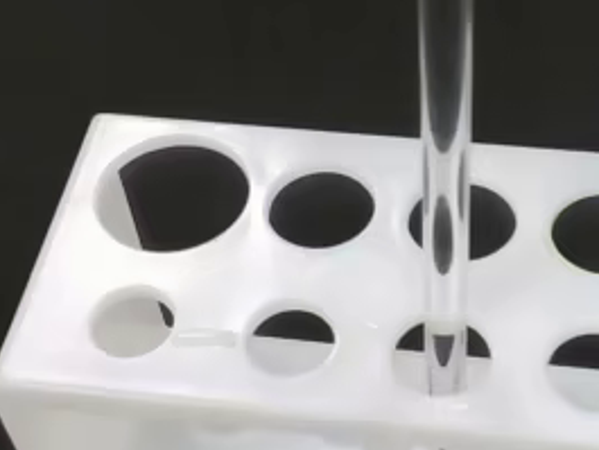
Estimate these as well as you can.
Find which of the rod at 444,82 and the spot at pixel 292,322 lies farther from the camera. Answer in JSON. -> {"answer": "spot at pixel 292,322"}
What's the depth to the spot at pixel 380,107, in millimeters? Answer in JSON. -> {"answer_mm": 414}
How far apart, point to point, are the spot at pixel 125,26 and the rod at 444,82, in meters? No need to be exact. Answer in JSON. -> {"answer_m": 0.25}
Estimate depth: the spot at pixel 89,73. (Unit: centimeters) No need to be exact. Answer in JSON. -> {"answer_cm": 44}
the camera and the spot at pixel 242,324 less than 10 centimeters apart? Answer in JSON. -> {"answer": false}
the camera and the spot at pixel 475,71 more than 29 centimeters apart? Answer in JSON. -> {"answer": true}
